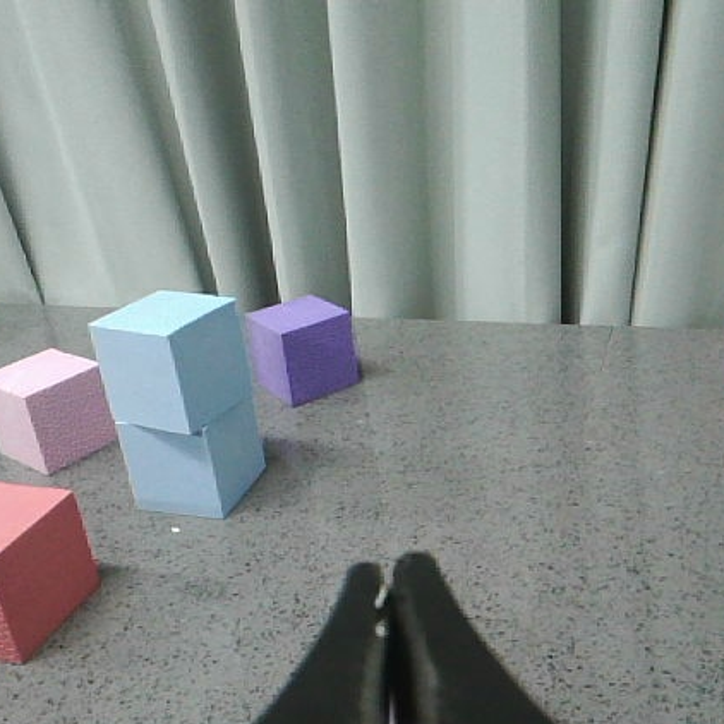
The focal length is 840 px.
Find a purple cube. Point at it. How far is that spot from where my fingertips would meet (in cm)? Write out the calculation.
Where the fingertips would meet: pixel (405, 623), depth ≈ 11.7 cm
Purple cube: pixel (299, 338), depth ≈ 61.5 cm
Forward = object depth − fingertip depth = 61.5 − 11.7 = 49.8 cm
Right of the fingertips ≈ -6.5 cm
Down from the fingertips ≈ -7.1 cm
Straight-line distance = √(forward² + right² + down²) = √(49.8² + (-6.5)² + (-7.1)²) = 50.7 cm
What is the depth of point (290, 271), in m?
0.816
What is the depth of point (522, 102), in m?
0.661
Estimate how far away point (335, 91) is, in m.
0.704
